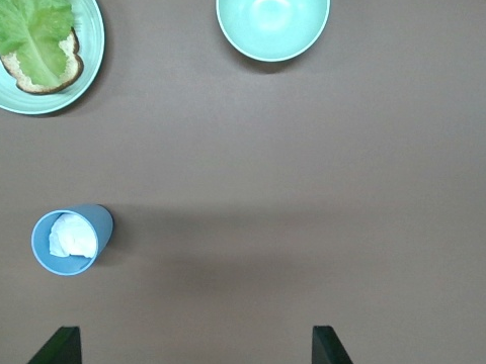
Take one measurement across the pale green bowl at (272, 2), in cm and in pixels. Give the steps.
Actual span ≈ 13.7 cm
Opposite edges: (216, 2), (329, 2)
Apparent span = 329 − 216 = 113 px
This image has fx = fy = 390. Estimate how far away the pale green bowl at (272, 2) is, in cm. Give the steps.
Depth = focal length × actual span / apparent span = 390 × 13.7 / 113 = 47.3 cm
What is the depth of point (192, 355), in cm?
58.9
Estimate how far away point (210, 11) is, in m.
0.519
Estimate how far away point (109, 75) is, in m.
0.531
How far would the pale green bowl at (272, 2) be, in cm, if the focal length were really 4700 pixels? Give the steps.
Depth = focal length × actual span / apparent span = 4700 × 13.7 / 113 = 569.8 cm
